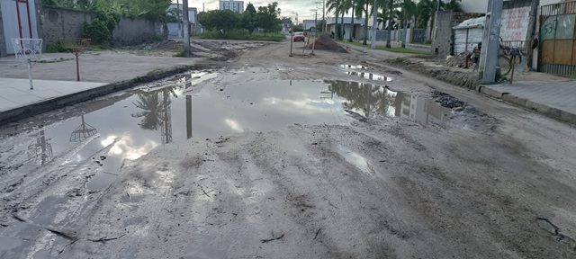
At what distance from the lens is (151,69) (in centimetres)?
1664

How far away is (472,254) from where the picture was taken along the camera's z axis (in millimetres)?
3529

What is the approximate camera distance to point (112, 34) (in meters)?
36.5

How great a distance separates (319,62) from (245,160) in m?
19.1

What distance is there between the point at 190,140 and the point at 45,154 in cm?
205

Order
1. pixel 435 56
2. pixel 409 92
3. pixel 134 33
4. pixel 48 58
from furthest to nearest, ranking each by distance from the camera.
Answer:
pixel 134 33, pixel 435 56, pixel 48 58, pixel 409 92

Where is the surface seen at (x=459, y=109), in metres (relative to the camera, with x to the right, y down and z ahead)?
(4.28, -0.51, 10.41)

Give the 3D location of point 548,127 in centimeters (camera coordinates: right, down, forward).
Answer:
(544, -5, 871)

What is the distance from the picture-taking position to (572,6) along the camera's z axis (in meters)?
16.5

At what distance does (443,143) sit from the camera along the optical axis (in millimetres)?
7000

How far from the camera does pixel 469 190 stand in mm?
4965

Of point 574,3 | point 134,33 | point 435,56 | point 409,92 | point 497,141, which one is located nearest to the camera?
point 497,141

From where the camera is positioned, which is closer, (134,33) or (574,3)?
(574,3)

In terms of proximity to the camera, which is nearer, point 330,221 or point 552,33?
point 330,221

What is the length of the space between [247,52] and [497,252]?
101ft

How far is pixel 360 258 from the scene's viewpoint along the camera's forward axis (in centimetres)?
342

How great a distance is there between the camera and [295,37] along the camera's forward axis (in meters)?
62.0

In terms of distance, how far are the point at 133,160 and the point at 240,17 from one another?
65.9 meters

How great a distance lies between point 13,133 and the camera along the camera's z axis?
6.99 m

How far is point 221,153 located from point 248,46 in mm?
39300

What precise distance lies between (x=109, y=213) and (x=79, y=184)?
999 millimetres

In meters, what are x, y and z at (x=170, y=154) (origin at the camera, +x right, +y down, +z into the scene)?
(-1.69, 0.36, 6.00)
